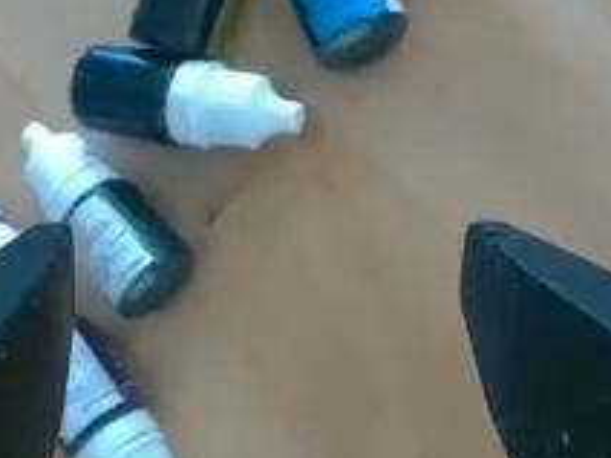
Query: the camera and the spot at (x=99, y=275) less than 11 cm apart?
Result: no
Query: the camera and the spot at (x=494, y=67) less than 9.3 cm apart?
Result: no
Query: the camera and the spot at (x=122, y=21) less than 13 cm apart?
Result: no
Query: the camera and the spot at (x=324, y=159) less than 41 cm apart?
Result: yes
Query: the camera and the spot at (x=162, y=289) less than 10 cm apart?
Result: no
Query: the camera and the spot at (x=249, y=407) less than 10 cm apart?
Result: no
